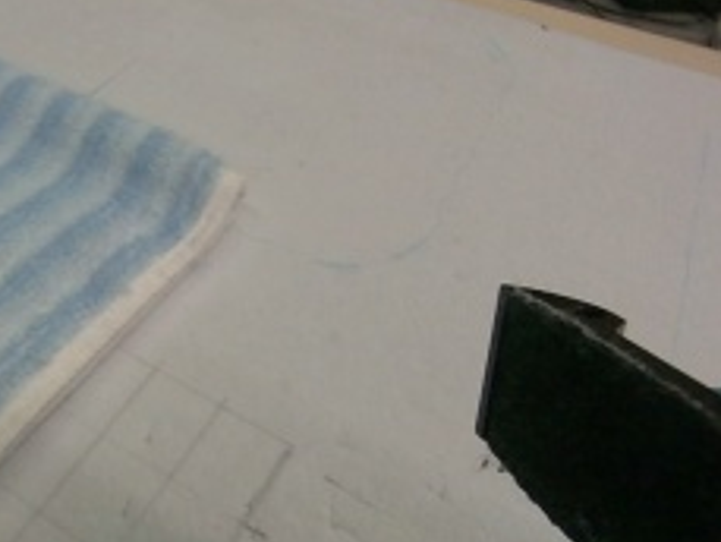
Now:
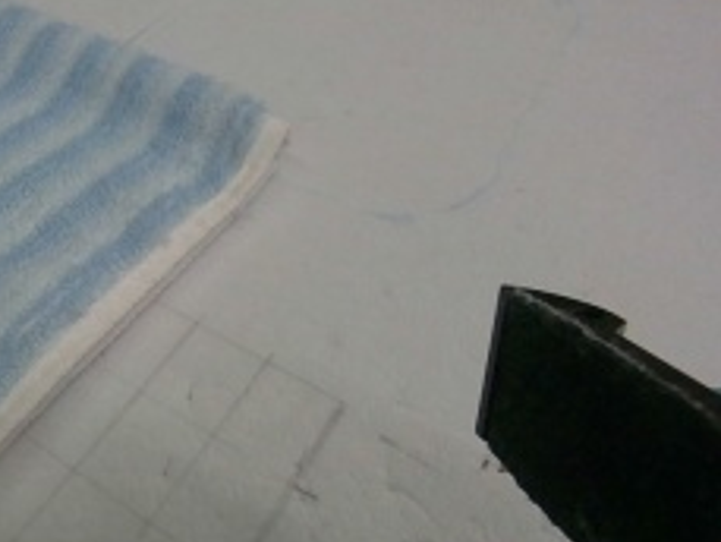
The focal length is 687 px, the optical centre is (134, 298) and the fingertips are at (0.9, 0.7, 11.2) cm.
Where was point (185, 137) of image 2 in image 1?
[146, 189]
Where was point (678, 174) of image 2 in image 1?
[601, 225]
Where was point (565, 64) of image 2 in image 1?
[501, 119]
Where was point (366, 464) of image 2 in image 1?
[312, 504]
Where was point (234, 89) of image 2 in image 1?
[193, 143]
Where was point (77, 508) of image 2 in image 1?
out of view
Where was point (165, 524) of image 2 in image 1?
out of view
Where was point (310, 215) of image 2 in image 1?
[263, 265]
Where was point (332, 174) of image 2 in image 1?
[284, 226]
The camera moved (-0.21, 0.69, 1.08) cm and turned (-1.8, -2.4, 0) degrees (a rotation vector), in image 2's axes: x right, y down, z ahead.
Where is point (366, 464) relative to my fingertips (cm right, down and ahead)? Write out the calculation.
In image 1: (312, 504)
Lens distortion: small
With the camera's turn undone = (312, 504) rotated by (1.8, 2.4, 0) degrees = (341, 483)
Shift in x = 341 - 366 = -25 px
Pixels from centre = 341 - 134 = 207 px
Depth = (focal length * move right - pixels from centre * move ahead) / shift = (687 * (-0.21) - 207 * 1.08) / (-25) = (-144.27 - 223.56) / (-25) = -367.83 / (-25) = 14.7 cm
Right of the camera = (x - centre x) * depth / focal length = (366 - 134) * 14.7 / 687 = 5.0 cm
Down from the camera = (y - centre y) * depth / focal length = (464 - 298) * 14.7 / 687 = 3.6 cm
Offset = (right, down, depth) - fingertips = (5.0, 3.6, 14.7) - (0.9, 0.7, 11.2) = (4.1, 2.9, 3.5) cm
Between the fingers? no
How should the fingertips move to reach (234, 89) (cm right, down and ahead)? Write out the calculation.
In image 1: (193, 143)
Lens distortion: small
With the camera's turn undone = (193, 143) rotated by (1.8, 2.4, 0) degrees = (223, 119)
Shift in y = 119 - 89 = 30 px
Pixels from centre = 119 - 298 = -179 px
Depth = (focal length * move down - pixels from centre * move ahead) / shift = (687 * 0.69 - (-179) * 1.08) / 30 = (474.03 - (-193.32)) / 30 = 667.35 / 30 = 22.2 cm
Right of the camera = (x - centre x) * depth / focal length = (234 - 134) * 22.2 / 687 = 3.2 cm
Down from the camera = (y - centre y) * depth / focal length = (89 - 298) * 22.2 / 687 = -6.8 cm
Offset = (right, down, depth) - fingertips = (3.2, -6.8, 22.2) - (0.9, 0.7, 11.2) = (2.3, -7.5, 11.0) cm
Between the fingers? no
